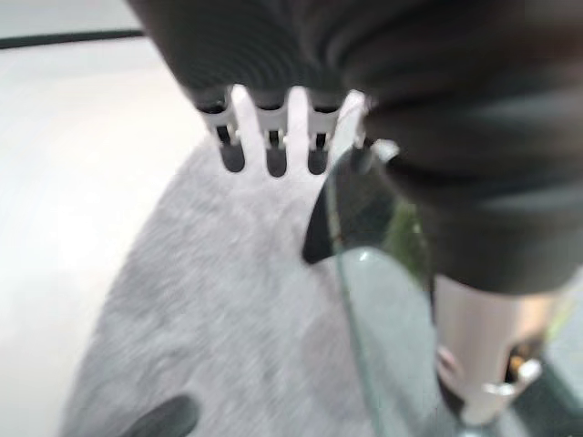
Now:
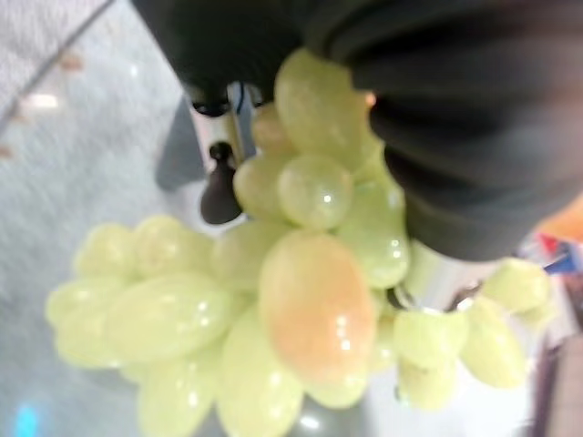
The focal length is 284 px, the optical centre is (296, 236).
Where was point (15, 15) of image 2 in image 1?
[199, 186]
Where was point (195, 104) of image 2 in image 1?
on the gripper
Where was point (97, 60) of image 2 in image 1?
[249, 191]
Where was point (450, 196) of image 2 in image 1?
on the gripper
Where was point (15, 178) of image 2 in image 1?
[245, 287]
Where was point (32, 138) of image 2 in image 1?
[242, 258]
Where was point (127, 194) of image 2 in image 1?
[303, 271]
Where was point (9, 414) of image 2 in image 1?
out of view
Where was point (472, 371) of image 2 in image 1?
out of view
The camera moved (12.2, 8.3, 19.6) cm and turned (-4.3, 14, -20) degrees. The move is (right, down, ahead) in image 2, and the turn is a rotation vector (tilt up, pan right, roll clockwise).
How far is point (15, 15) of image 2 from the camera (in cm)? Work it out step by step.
In image 1: (199, 186)
Lens distortion: too large to triangulate
Estimated depth ≈ 47.3 cm
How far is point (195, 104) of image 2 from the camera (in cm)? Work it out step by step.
In image 1: it moves with the camera, so can't triangulate
Estimated depth ≈ 10.5 cm
